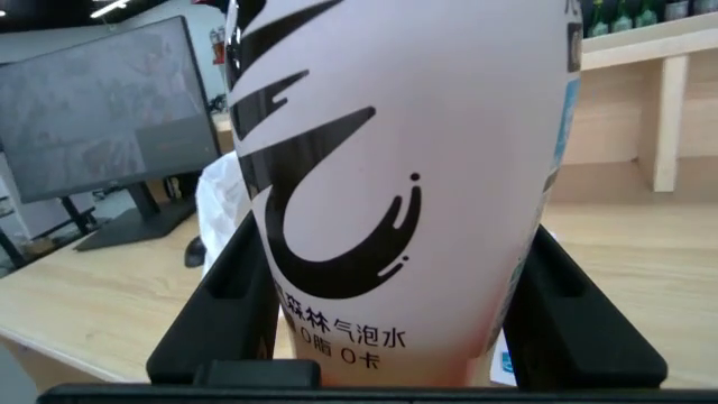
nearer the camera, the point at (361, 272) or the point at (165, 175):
the point at (361, 272)
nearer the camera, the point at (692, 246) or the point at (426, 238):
the point at (426, 238)
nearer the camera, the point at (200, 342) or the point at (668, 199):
the point at (200, 342)
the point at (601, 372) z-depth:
6.4 cm
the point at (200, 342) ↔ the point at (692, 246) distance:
45.9 cm
